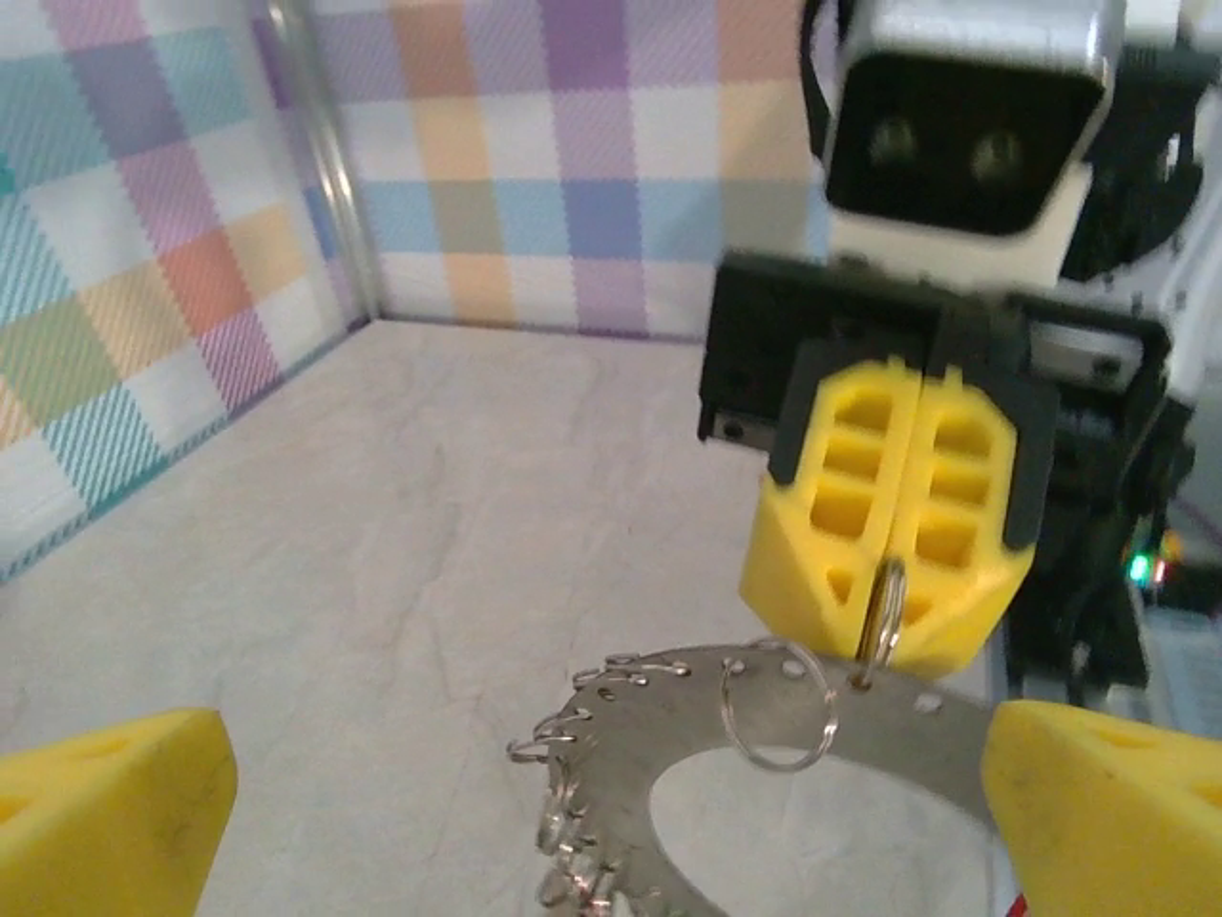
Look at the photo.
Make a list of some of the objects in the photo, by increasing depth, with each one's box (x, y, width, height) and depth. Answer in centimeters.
1. metal ring: [850, 558, 57, 132], 12.7 cm
2. metal ring: [720, 638, 118, 136], 13.6 cm
3. plaid fabric: [0, 0, 346, 579], 71.8 cm
4. plaid fabric: [315, 0, 510, 338], 79.5 cm

